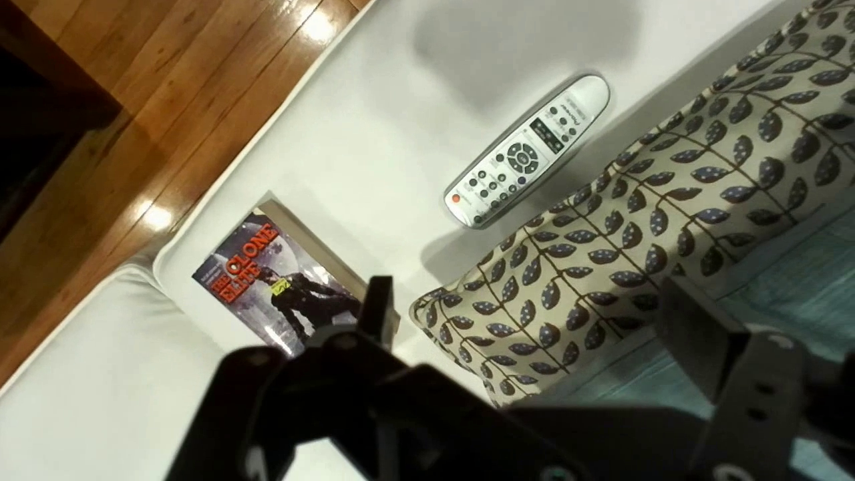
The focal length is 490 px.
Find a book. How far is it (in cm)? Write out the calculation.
Pixel: (271, 272)
Opposite edges: (229, 233), (327, 325)
Apparent span = √((327 − 229)² + (325 − 233)²) = 134 px
Physical span ≈ 12.1 cm
Distance from the camera = focal length × physical span ÷ apparent span = 490 × 12.1 ÷ 134 = 44.2 cm
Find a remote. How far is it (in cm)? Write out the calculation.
Pixel: (499, 178)
Opposite edges: (456, 218), (605, 82)
Apparent span = √((605 − 456)² + (218 − 82)²) = 202 px
Physical span ≈ 16.6 cm
Distance from the camera = focal length × physical span ÷ apparent span = 490 × 16.6 ÷ 202 = 40.3 cm
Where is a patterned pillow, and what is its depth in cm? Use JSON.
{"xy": [735, 169], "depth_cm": 28.8}
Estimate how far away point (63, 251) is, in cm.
110.2
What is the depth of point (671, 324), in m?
0.149
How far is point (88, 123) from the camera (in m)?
0.939
